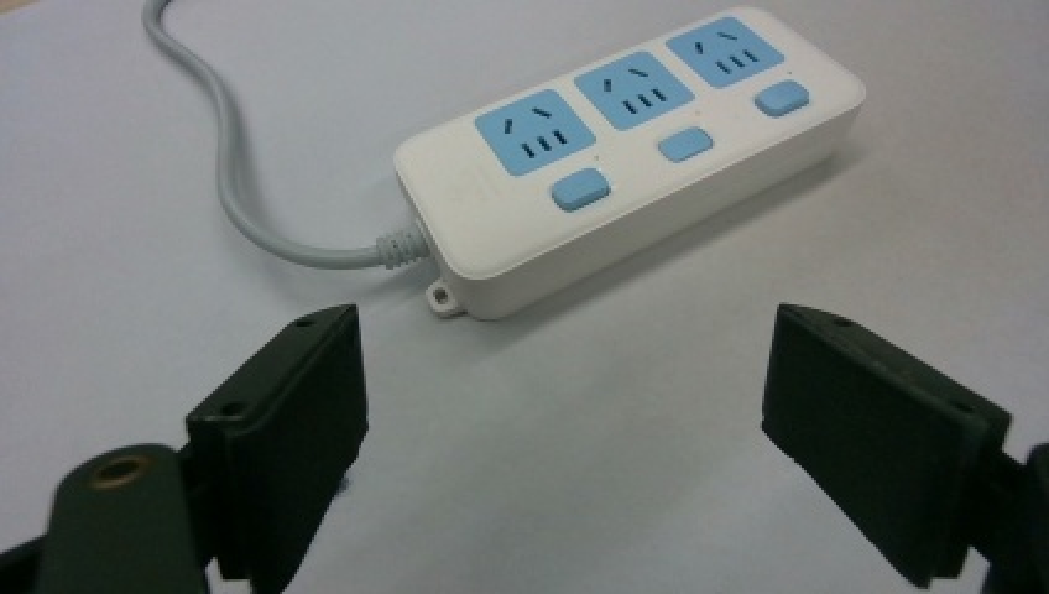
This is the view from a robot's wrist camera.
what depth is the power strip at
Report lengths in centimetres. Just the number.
18.1
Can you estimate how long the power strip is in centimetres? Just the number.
16.7
